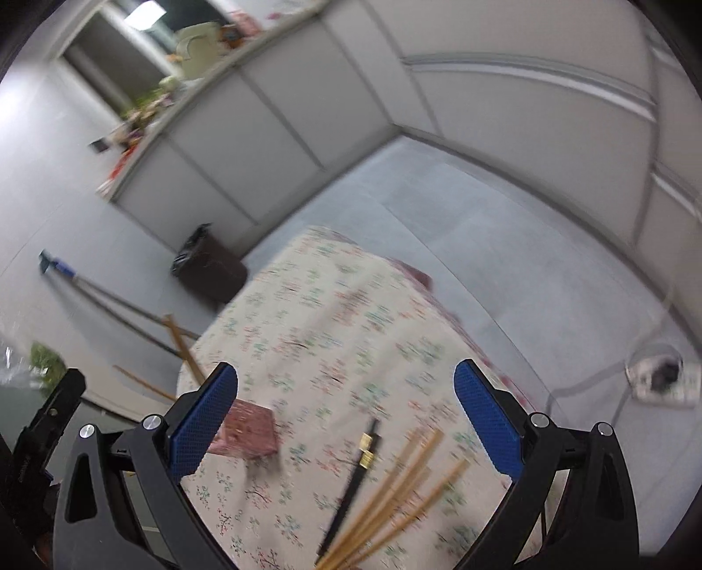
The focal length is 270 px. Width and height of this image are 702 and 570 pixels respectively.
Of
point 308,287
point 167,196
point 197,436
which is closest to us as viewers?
point 197,436

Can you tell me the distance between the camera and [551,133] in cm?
36.3

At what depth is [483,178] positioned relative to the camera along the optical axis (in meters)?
0.742

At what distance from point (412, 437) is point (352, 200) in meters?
0.970

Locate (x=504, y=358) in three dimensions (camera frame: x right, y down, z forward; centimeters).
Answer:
(32.1, 13.9, 46.8)

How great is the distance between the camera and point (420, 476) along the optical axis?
0.732ft

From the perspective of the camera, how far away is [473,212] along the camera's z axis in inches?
27.53

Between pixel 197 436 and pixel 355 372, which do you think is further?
pixel 355 372

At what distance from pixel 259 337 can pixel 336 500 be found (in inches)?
12.22

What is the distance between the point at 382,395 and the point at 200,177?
3.735ft

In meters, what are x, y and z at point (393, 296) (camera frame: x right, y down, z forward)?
(0.065, 0.008, 0.368)

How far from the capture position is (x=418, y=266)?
71.4 centimetres

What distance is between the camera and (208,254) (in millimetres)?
999

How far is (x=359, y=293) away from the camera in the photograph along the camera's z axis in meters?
0.399

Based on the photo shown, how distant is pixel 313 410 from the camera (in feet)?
1.106

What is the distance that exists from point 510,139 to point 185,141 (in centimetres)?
115.6

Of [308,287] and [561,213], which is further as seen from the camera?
[561,213]
